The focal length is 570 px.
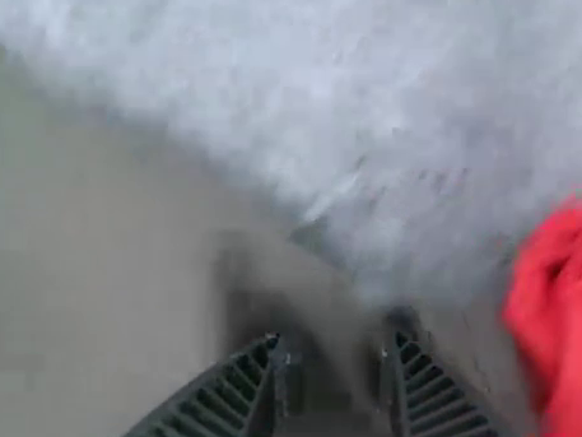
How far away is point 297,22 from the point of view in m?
0.143

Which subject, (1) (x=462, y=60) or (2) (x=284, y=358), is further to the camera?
(1) (x=462, y=60)

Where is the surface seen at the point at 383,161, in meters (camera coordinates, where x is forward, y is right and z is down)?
(0.145, 0.024, -0.015)

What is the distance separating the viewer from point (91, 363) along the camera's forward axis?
13.4 cm

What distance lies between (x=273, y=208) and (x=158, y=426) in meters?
0.062

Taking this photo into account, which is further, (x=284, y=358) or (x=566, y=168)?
(x=566, y=168)

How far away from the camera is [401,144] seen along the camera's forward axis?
0.146 metres

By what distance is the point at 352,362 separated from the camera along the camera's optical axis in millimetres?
142

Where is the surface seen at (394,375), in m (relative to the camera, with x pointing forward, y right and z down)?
(0.115, 0.021, 0.032)

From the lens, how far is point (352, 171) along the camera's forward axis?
0.144 metres

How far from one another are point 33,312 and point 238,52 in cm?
7.5

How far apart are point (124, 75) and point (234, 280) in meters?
0.053

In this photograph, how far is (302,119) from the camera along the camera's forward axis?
142 millimetres

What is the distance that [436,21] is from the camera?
14.9cm

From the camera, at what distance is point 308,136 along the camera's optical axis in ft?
0.467

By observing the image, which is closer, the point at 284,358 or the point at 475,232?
the point at 284,358

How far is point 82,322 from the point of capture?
0.134 meters

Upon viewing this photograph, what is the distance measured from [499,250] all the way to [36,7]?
0.125 metres

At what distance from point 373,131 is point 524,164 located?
0.043m

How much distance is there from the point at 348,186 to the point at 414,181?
0.018 m

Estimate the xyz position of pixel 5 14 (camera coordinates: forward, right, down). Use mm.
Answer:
(134, -62, -44)
